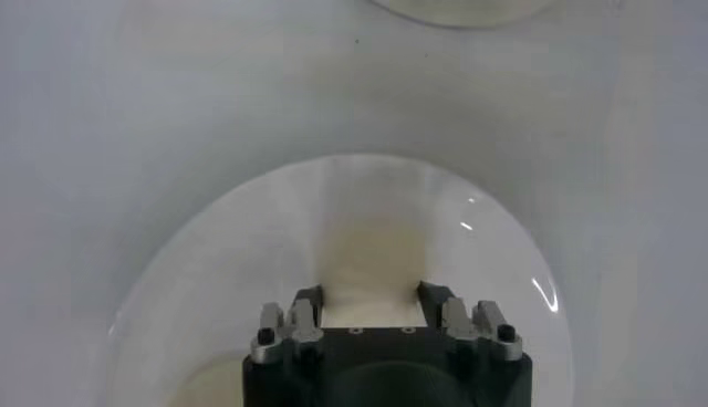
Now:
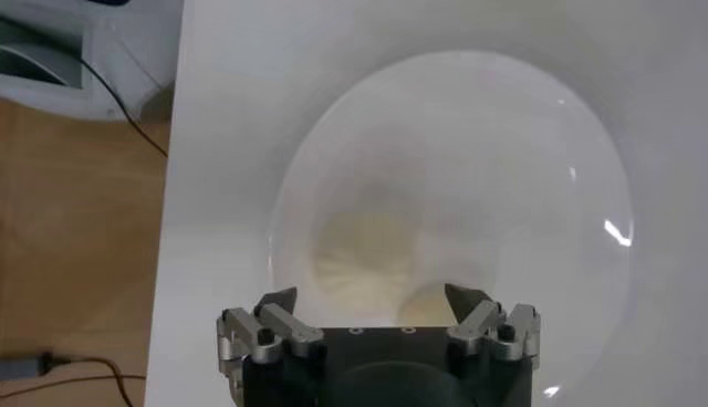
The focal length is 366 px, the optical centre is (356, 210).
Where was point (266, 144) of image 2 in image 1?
[99, 278]
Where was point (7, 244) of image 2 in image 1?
out of view
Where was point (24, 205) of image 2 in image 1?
out of view
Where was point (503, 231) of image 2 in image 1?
hidden
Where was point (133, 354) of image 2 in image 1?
out of view
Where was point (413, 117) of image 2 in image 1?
[289, 231]
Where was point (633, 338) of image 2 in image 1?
out of view
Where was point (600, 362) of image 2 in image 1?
out of view
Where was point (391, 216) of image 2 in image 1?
hidden
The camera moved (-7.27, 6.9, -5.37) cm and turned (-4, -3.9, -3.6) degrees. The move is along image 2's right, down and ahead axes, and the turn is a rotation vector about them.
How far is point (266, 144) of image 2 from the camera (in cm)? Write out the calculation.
Same point in image 1: (99, 278)
Lens distortion: small
With the camera's turn undone = (99, 278) rotated by (4, 3.9, 3.6) degrees = (134, 235)
Disparity in x = 134 - 266 = -132 px
Pixels from centre = 134 - 356 = -222 px
Depth = (focal length · move right - pixels from centre · move ahead) / disparity = (366 · (-7.27) - (-222) · (-5.37)) / (-132) = (-2660.82 - 1192.14) / (-132) = -3852.96 / (-132) = 29.2 cm
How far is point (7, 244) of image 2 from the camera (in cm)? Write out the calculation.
Same point in image 1: out of view, so can't triangulate
Depth ≈ 94.4 cm
